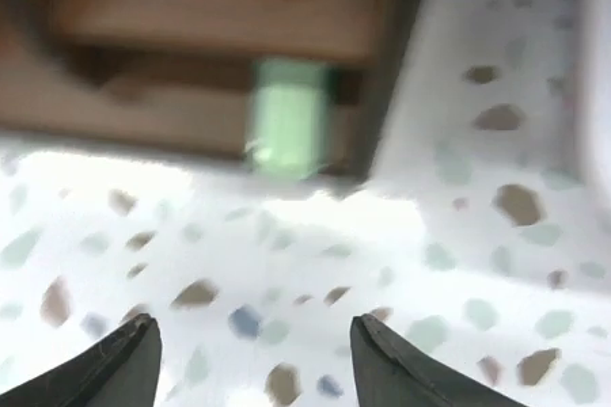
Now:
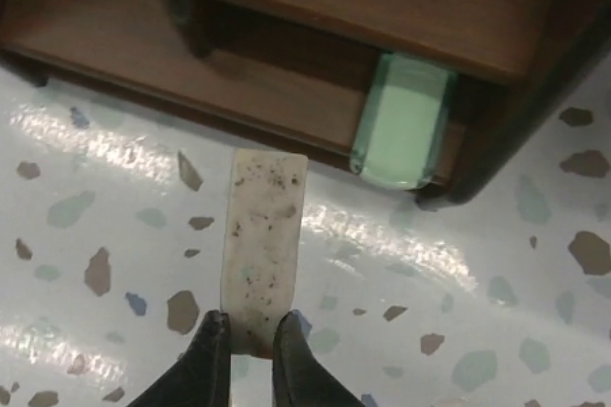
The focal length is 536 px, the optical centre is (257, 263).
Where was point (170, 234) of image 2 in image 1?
[114, 255]
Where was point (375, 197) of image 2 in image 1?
[299, 187]
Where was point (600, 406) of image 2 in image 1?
[553, 351]
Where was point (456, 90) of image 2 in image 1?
[335, 78]
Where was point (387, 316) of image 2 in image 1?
[331, 298]
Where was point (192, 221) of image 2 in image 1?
[132, 240]
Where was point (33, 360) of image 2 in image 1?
hidden
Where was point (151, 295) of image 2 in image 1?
[109, 312]
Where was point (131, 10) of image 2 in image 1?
[24, 59]
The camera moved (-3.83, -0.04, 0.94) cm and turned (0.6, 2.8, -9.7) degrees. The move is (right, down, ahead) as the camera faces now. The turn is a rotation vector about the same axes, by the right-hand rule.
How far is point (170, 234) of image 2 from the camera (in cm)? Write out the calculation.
Same point in image 1: (114, 255)
Lens distortion: small
Corrected for the turn = (114, 255) rotated by (-0.6, -2.8, 9.7) degrees = (89, 234)
Shift in x = 89 - 170 = -81 px
Pixels from centre = 89 - 257 = -168 px
Depth = (focal length * move right - pixels from centre * move ahead) / shift = (536 * (-3.83) - (-168) * 0.94) / (-81) = (-2052.88 - (-157.92)) / (-81) = -1894.96 / (-81) = 23.4 cm
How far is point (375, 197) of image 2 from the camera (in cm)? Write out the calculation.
Same point in image 1: (299, 187)
Lens distortion: small
Corrected for the turn = (299, 187) rotated by (-0.6, -2.8, 9.7) degrees = (284, 199)
Shift in x = 284 - 375 = -91 px
Pixels from centre = 284 - 257 = 27 px
Depth = (focal length * move right - pixels from centre * move ahead) / shift = (536 * (-3.83) - 27 * 0.94) / (-91) = (-2052.88 - 25.38) / (-91) = -2078.26 / (-91) = 22.8 cm
